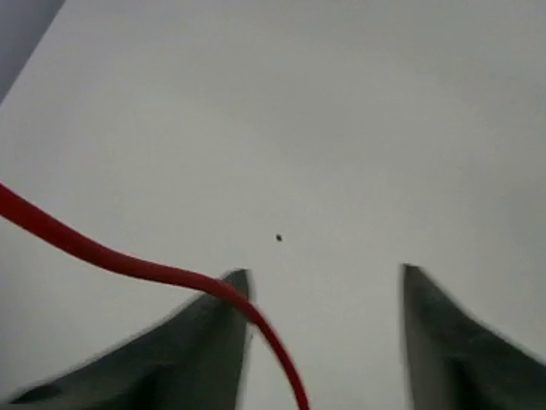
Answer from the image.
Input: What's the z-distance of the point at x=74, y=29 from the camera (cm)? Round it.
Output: 58 cm
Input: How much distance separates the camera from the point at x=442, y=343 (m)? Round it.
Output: 0.09 m
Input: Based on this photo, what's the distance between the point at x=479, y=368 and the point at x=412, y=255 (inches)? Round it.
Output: 8 in
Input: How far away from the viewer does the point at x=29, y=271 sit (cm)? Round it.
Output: 49 cm
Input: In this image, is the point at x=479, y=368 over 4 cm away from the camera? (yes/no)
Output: yes
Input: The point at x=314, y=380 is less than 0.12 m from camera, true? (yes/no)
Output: no
